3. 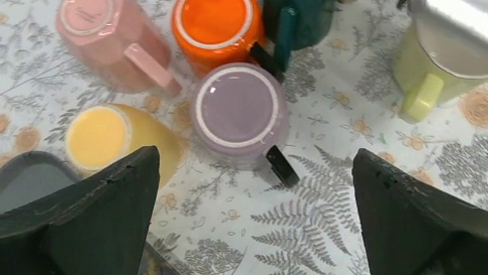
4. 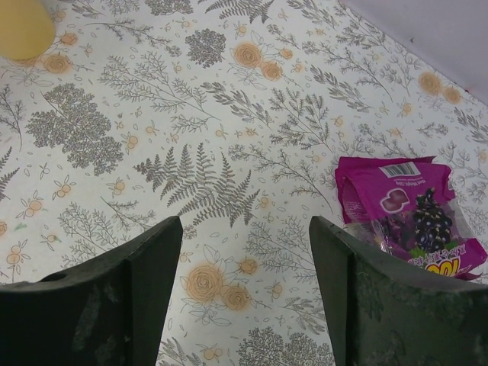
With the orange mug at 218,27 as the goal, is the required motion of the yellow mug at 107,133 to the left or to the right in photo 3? right
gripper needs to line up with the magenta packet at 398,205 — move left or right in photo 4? right
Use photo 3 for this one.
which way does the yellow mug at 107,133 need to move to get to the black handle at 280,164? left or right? right
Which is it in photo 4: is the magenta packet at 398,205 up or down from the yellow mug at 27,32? down
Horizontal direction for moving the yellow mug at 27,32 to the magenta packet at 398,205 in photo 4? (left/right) right
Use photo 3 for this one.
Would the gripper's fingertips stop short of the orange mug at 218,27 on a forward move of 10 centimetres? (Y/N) Y
